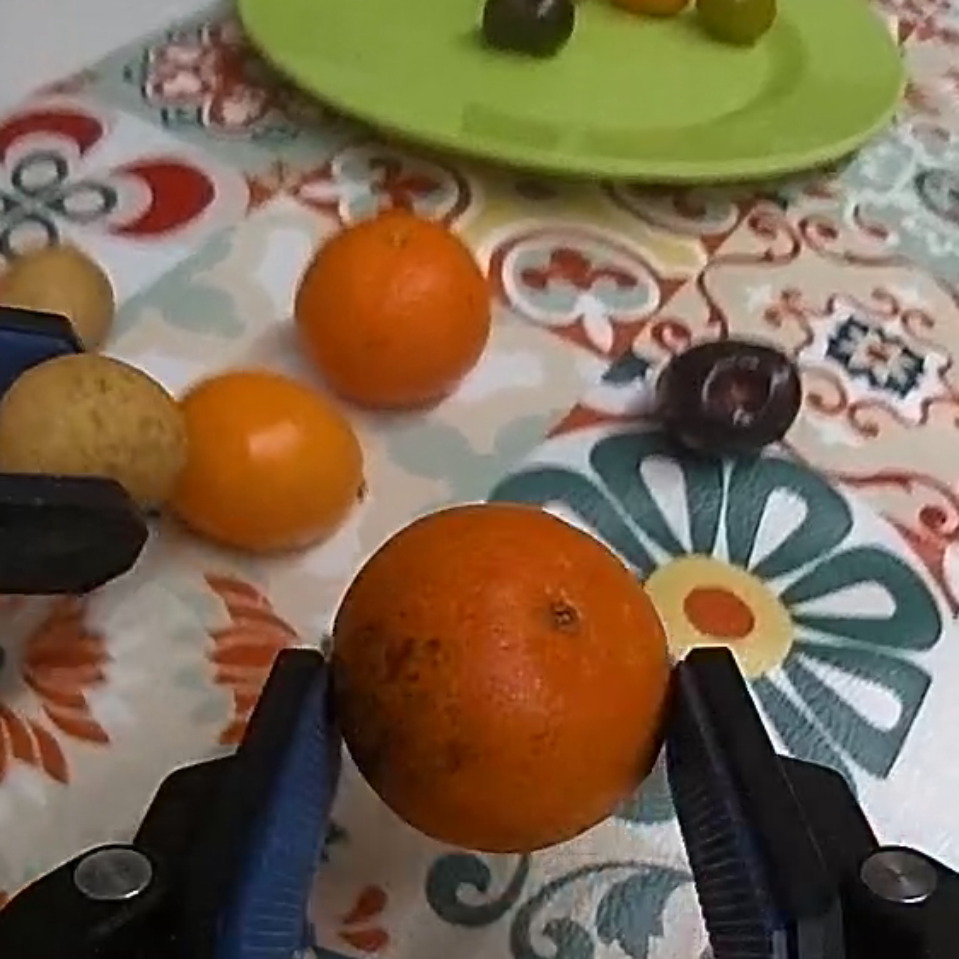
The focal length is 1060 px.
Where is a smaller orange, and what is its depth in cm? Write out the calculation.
Location: (268, 459)
Endpoints: (261, 557), (279, 372)
Size in pixels = √((279 - 261)² + (557 - 372)²) = 186 px
Physical size ≈ 3.3 cm
Distance = focal length · physical size / size in pixels = 1060 · 3.3 / 186 = 18.8 cm
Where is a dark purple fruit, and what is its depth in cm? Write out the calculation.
Location: (729, 396)
Endpoints: (654, 398), (802, 398)
Size in pixels = 802 - 654 = 148 px
Physical size ≈ 3.0 cm
Distance = focal length · physical size / size in pixels = 1060 · 3.0 / 148 = 21.5 cm
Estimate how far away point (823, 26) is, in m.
0.341
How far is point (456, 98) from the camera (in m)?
0.296
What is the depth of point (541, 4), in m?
0.307
